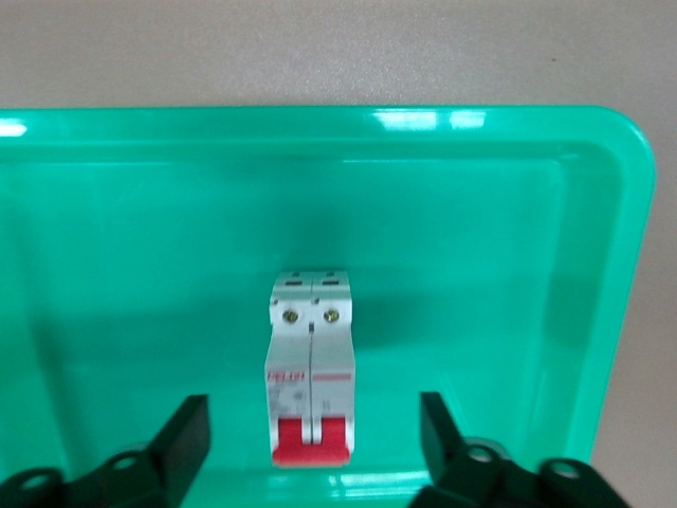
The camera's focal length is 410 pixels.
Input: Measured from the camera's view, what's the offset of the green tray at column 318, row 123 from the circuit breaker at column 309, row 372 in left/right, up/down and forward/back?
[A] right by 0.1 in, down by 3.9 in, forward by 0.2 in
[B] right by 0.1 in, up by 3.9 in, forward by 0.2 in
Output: [B]
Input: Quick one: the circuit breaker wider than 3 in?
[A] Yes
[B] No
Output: [B]
